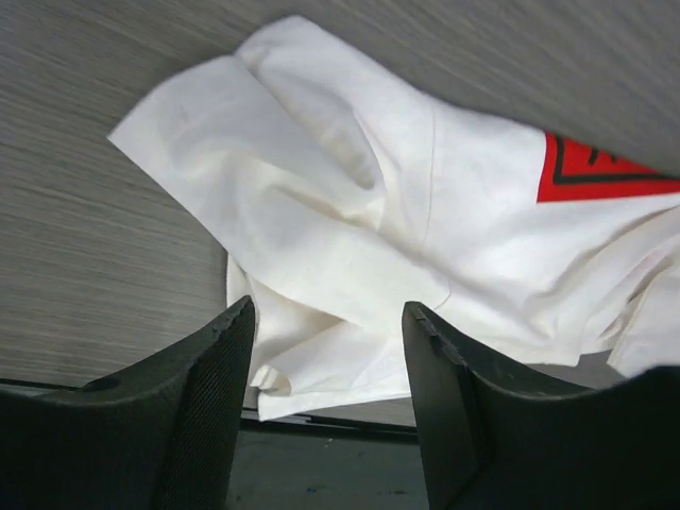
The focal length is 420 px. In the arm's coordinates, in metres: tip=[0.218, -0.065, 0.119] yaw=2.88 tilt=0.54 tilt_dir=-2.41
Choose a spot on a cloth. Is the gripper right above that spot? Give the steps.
Cloth: pixel (357, 197)
Where the gripper would land: (287, 234)
Error right in the picture ≈ 0.037 m
Error up in the picture ≈ 0.017 m
Picture right, in the arm's axes = (cos(yaw), sin(yaw)) = (cos(2.88), sin(2.88)) = (-0.966, 0.259)
Picture up, in the arm's axes = (-sin(yaw), cos(yaw)) = (-0.259, -0.966)
Move = error right × picture right + error up × picture up = 0.037 × (-0.966, 0.259) + 0.017 × (-0.259, -0.966) = (-0.040, -0.007) m
Goal = tip + move = (0.218, -0.065) + (-0.040, -0.007) = (0.178, -0.072) m
Distance to move = √((-0.040)² + (-0.007)²) = 0.041 m
Lined up (within 0.02 m)? 0.041 ≥ 0.02, so no
